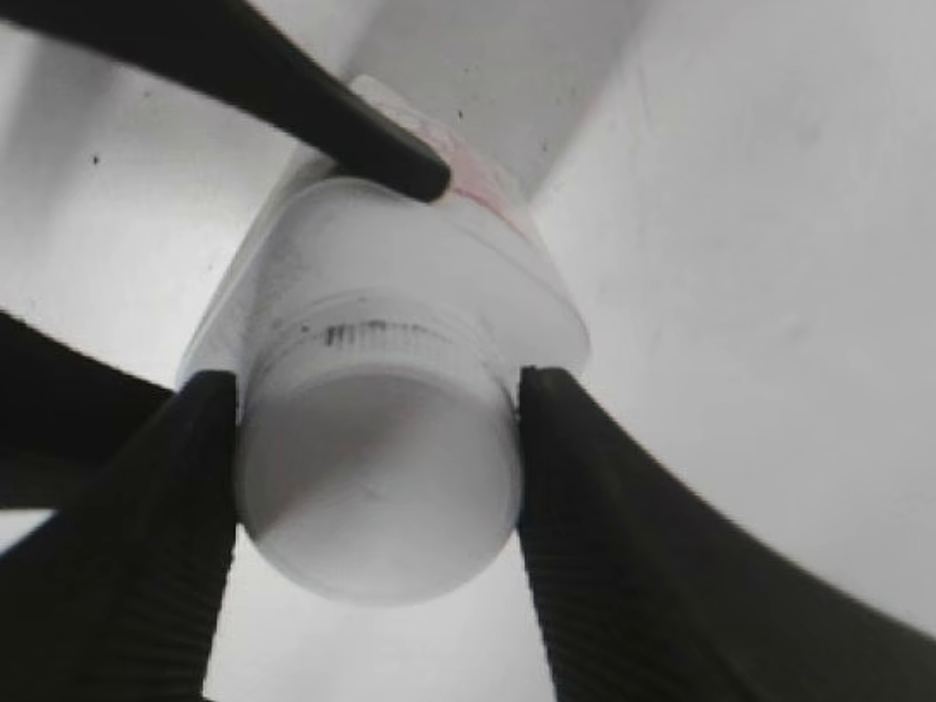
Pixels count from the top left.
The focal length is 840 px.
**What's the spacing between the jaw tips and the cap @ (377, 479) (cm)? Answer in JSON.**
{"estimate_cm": 1.4}

